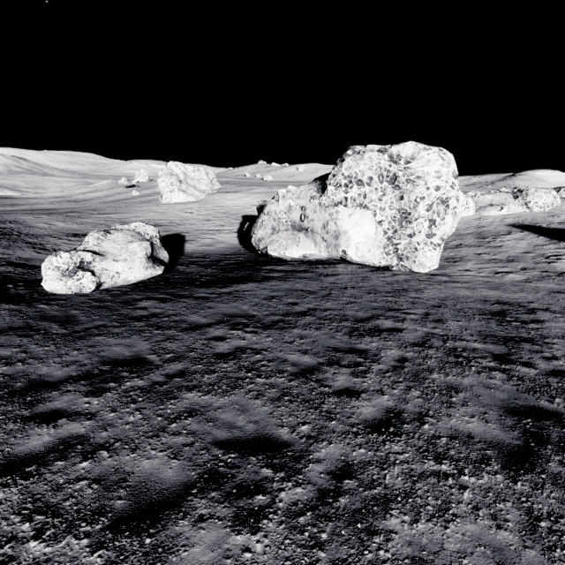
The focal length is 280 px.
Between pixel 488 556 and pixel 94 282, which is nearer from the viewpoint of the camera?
pixel 488 556

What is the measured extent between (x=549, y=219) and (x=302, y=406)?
3546cm

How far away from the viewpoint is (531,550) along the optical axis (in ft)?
11.4

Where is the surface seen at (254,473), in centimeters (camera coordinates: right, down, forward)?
(-42, 289, 427)

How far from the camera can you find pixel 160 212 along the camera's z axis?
1820 inches

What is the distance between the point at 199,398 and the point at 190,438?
1.04 metres

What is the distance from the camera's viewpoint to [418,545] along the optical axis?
3.46m

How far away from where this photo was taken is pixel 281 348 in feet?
26.4

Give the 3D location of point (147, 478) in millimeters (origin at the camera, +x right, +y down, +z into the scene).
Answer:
(-1958, 2844, 4109)

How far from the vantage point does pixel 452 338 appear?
9.05m

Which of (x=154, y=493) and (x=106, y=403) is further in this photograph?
(x=106, y=403)

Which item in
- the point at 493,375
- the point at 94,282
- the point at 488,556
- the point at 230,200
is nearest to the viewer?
the point at 488,556

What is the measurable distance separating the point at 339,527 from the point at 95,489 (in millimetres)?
3335

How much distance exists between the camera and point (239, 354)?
7.63 m

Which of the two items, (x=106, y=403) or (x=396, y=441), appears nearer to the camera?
(x=396, y=441)

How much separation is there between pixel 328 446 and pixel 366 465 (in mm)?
652

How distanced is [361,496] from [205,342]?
5.55 m

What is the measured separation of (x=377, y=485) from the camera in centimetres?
418

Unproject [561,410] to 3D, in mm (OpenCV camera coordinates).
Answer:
(5931, 2708, 5996)

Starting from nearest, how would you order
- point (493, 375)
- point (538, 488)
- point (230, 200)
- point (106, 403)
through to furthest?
1. point (538, 488)
2. point (106, 403)
3. point (493, 375)
4. point (230, 200)

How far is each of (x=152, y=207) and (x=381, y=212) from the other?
152 ft

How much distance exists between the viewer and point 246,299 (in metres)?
12.2

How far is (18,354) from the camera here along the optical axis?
23.1 ft
